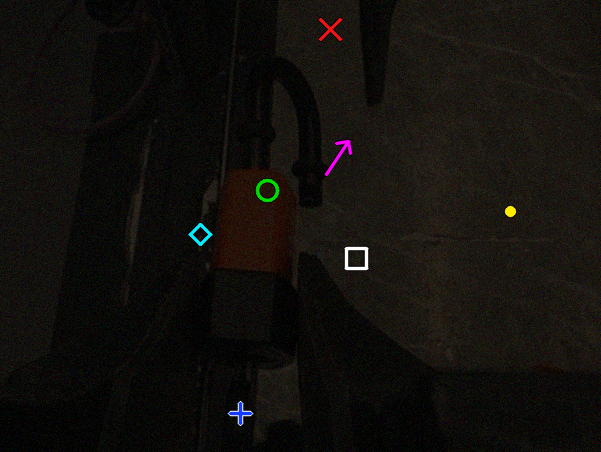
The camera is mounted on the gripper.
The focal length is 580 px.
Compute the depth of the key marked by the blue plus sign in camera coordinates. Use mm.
132
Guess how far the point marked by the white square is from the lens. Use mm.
442
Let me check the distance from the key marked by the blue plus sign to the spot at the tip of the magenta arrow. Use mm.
366
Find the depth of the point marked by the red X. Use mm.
518
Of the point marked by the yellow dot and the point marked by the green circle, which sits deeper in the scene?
point marked by the yellow dot
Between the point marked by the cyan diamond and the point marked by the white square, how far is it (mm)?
122
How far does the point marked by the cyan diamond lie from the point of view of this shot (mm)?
456
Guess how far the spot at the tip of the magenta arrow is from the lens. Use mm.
477
